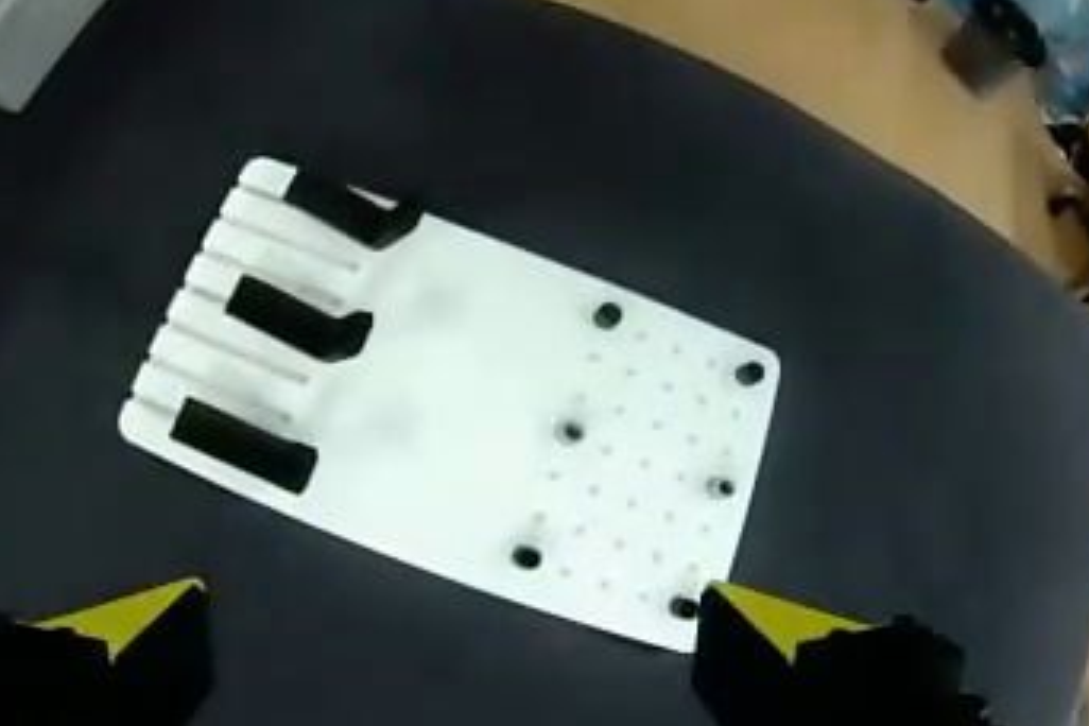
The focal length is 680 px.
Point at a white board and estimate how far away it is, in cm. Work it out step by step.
Location: (536, 456)
Opposite edges: (400, 557), (518, 251)
Span in pixels = sqrt((518 - 400)^2 + (557 - 251)^2) = 328 px
Real span: about 15.6 cm
Depth = focal length * real span / span in pixels = 680 * 15.6 / 328 = 32.3 cm
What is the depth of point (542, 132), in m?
0.36
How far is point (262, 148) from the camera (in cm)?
33.7
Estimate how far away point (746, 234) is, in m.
0.35
